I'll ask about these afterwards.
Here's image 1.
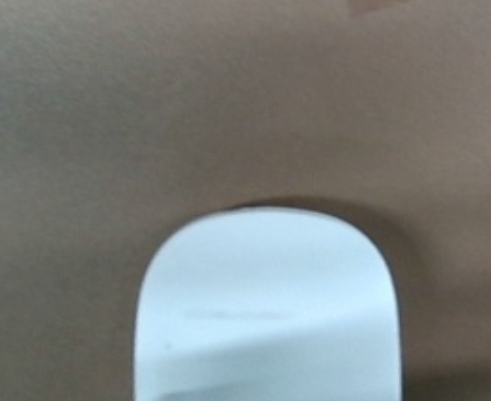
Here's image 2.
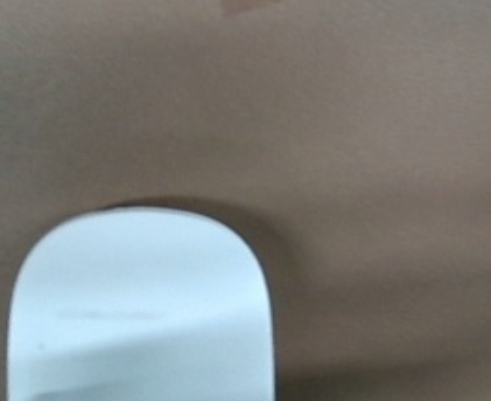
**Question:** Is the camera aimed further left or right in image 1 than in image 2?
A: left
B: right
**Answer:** A

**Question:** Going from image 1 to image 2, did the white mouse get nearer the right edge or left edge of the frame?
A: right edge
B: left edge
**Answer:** B

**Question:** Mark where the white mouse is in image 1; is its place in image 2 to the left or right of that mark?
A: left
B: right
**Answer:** A

